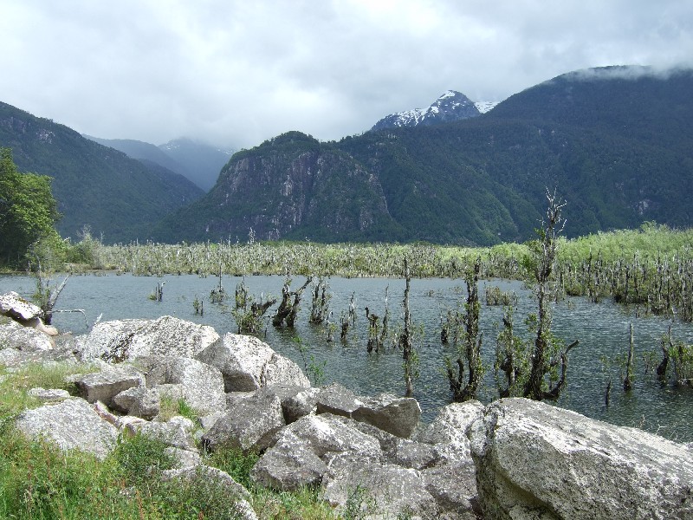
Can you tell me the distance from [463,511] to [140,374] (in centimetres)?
1083

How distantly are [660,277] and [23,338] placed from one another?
254 ft

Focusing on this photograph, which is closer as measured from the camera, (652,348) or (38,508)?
(38,508)

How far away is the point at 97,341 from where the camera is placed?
868 inches

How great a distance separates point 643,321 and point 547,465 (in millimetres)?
56712

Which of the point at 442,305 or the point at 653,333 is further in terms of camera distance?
the point at 442,305

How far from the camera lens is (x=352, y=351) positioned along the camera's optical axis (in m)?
38.8

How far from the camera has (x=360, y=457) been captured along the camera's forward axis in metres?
11.1

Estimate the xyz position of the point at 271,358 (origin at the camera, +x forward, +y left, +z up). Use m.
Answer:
(21.11, 3.25, -4.26)

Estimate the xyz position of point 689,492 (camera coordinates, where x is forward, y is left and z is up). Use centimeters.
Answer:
(598, -421, -286)

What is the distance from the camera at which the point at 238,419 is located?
12.2m

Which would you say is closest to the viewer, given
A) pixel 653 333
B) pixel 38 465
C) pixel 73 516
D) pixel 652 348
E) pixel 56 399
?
pixel 73 516

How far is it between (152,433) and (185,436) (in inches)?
42.5

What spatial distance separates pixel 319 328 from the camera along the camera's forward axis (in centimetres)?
4959

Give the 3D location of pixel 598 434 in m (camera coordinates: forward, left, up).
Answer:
(6.70, -3.47, -2.40)

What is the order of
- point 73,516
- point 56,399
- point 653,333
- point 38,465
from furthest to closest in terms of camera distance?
point 653,333 → point 56,399 → point 38,465 → point 73,516

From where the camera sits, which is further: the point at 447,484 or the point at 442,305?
the point at 442,305

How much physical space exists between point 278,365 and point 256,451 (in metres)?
8.88

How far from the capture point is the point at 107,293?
7656 cm

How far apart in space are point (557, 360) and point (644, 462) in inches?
774

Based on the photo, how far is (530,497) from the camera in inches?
260

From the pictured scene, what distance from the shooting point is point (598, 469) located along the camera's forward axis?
6.22m

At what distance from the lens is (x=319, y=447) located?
11.6m
